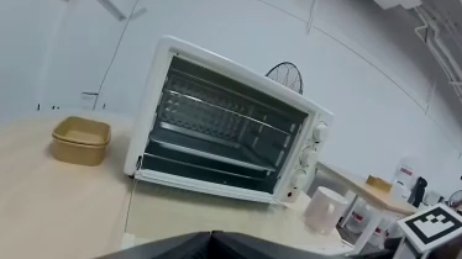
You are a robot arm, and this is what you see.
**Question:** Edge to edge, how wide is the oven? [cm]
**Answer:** The oven: about 24.7 cm.

